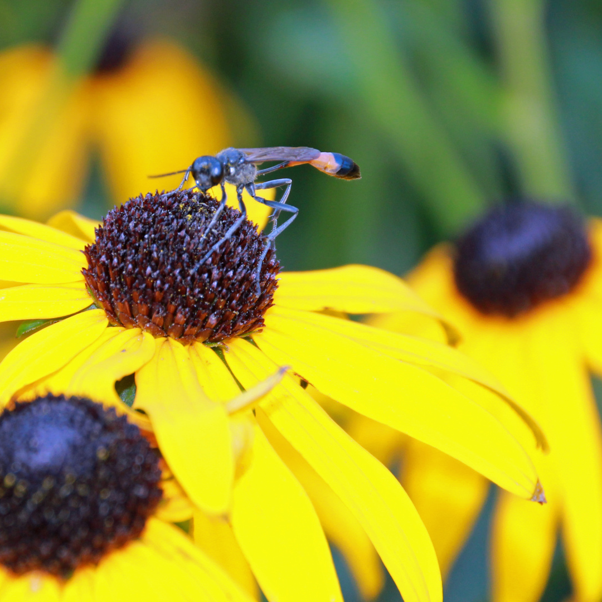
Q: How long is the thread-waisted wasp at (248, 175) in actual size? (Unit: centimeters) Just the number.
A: 1.8
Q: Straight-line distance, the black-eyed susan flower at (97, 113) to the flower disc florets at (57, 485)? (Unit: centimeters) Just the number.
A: 16.9
